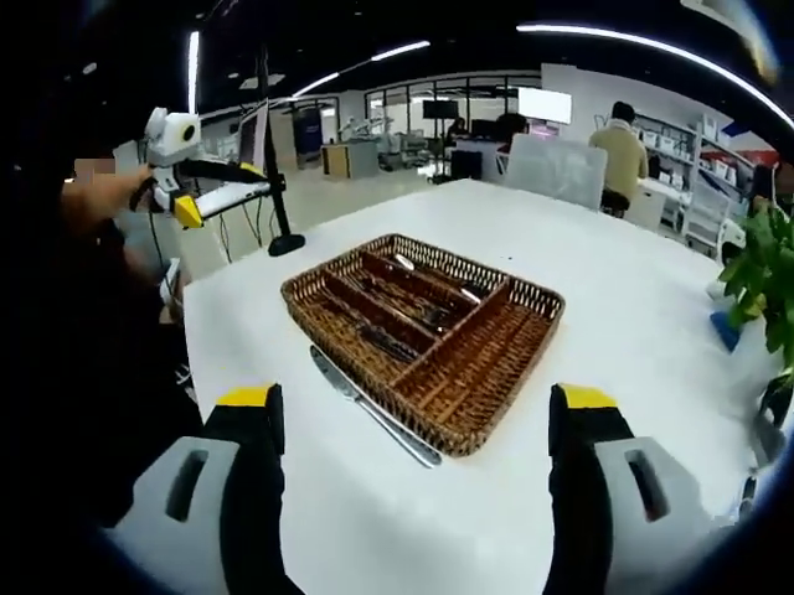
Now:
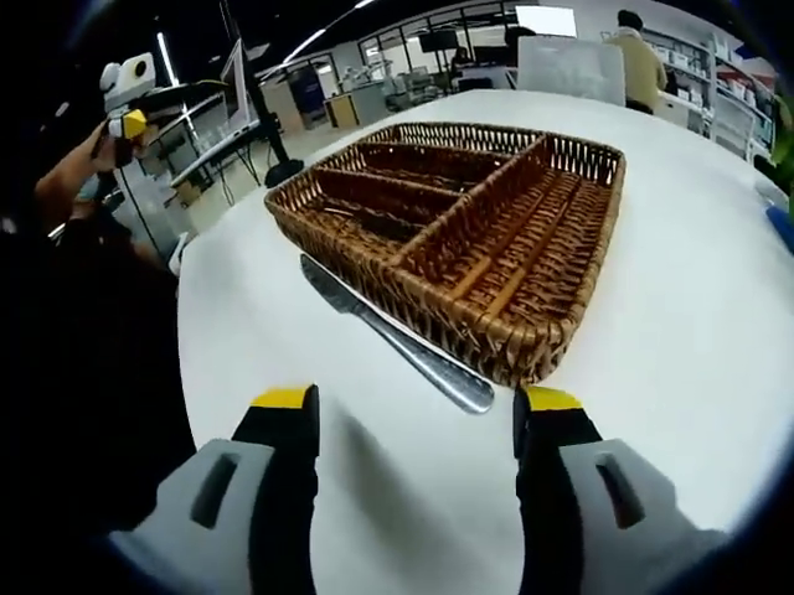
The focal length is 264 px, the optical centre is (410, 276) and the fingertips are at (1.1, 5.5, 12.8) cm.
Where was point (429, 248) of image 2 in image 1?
[412, 375]
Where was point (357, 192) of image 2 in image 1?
[358, 304]
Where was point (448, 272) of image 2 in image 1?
[421, 384]
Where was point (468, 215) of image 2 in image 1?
[439, 351]
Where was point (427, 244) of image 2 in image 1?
[410, 374]
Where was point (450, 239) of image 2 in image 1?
[425, 367]
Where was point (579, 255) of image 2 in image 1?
[509, 380]
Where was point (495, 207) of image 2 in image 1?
[459, 339]
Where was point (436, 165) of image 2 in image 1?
[420, 286]
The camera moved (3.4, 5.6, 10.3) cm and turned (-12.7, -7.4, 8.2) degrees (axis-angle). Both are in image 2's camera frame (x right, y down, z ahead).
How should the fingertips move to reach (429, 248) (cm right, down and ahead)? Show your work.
Match in image 1: (412, 375)
Lens distortion: too large to triangulate
Depth by eye ~ 16.1 cm
Right of the camera = (x - centre x) * depth / focal length = (429 - 410) * 16.1 / 264 = 1.2 cm
Down from the camera = (y - centre y) * depth / focal length = (248 - 276) * 16.1 / 264 = -1.7 cm
Offset = (right, down, depth) - fingertips = (1.2, -1.7, 16.1) - (1.1, 5.5, 12.8) = (0.1, -7.2, 3.3) cm
Between the fingers? no
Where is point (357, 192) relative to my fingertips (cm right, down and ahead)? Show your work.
Match in image 1: (358, 304)
Lens distortion: too large to triangulate
Depth by eye ~ 28.0 cm
Right of the camera ~ -5.8 cm
Down from the camera ~ -9.4 cm
Offset = (right, down, depth) - fingertips = (-5.8, -9.4, 28.0) - (1.1, 5.5, 12.8) = (-6.9, -14.9, 15.2) cm
Between the fingers? no
